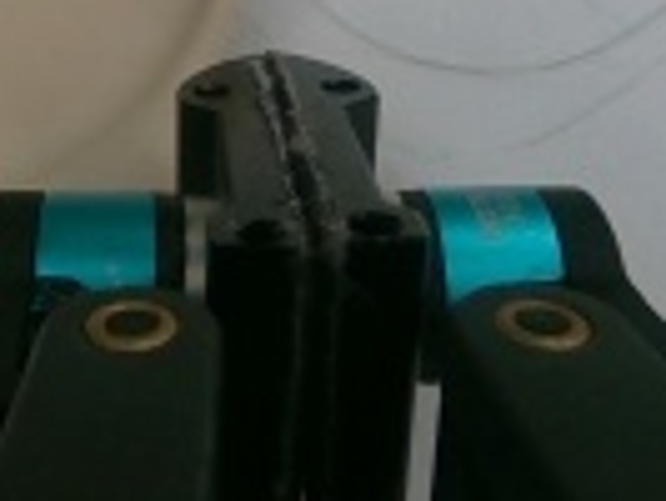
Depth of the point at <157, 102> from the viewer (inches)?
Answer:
Approx. 4.2 inches.
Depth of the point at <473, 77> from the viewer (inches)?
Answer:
Approx. 5.3 inches.
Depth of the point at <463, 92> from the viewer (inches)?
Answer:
Approx. 5.3 inches.
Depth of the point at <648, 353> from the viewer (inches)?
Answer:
Approx. 2.7 inches.
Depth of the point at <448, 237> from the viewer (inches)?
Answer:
Approx. 3.2 inches.
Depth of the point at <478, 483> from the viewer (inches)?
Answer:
Approx. 2.7 inches.
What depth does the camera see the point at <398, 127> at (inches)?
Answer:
Approx. 5.2 inches.
